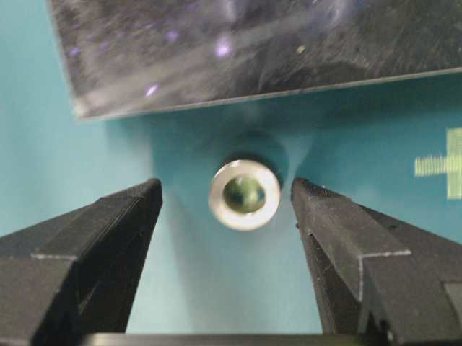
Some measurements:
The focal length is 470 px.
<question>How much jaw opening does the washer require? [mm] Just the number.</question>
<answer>25</answer>
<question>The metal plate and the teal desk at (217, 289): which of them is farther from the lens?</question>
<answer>teal desk</answer>
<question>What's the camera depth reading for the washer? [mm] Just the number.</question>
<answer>167</answer>
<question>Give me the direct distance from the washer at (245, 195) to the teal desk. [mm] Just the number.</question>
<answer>43</answer>
